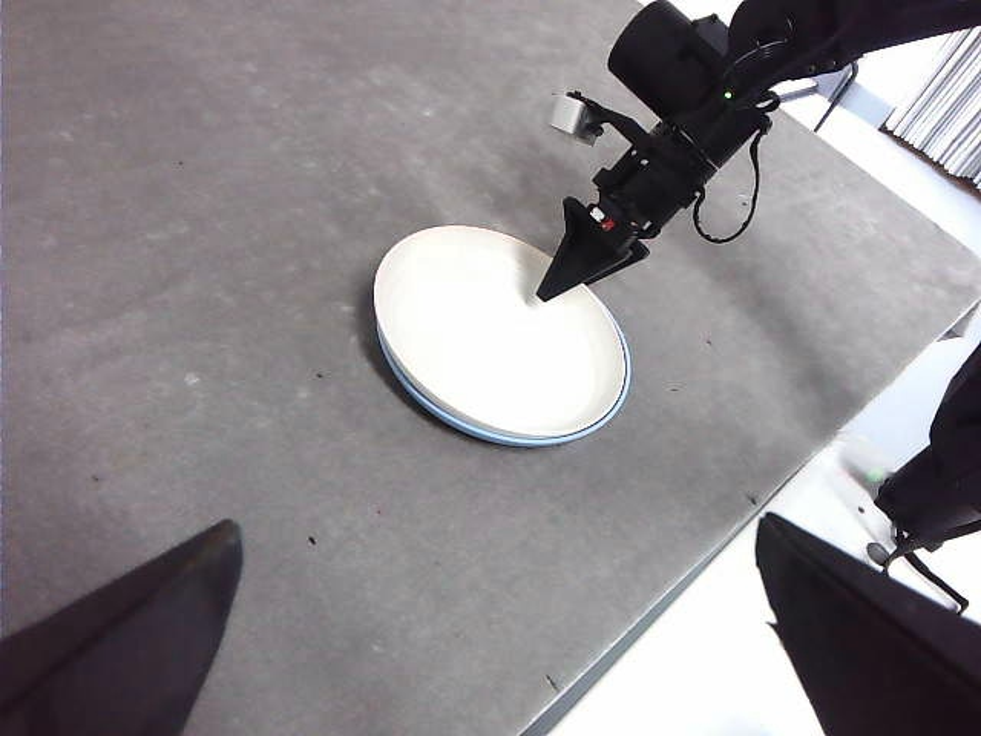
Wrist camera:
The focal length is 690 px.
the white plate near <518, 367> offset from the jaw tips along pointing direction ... 38.6 centimetres.
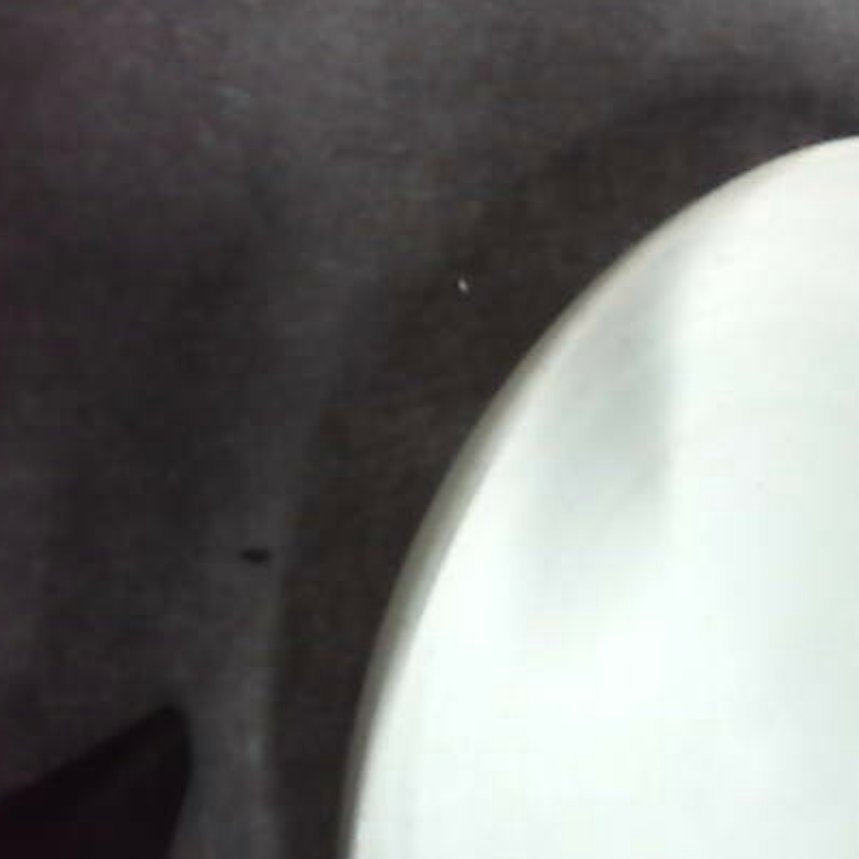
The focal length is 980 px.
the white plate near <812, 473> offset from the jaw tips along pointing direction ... 6.9 centimetres.
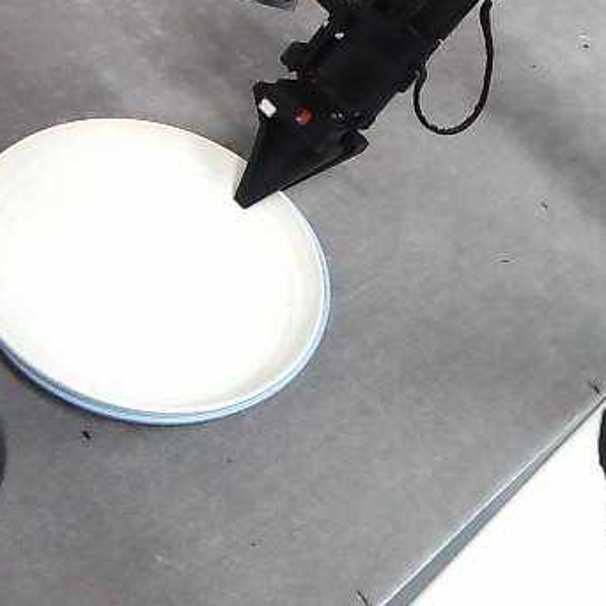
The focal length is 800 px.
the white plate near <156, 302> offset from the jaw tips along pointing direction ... 31.1 centimetres.
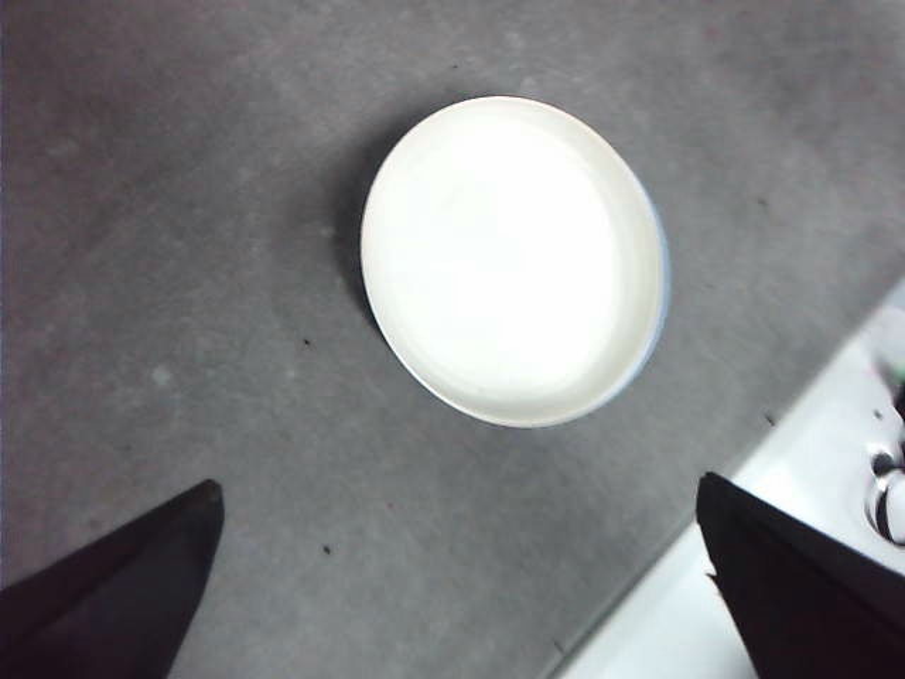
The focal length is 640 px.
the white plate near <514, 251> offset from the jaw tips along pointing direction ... 30.3 centimetres.
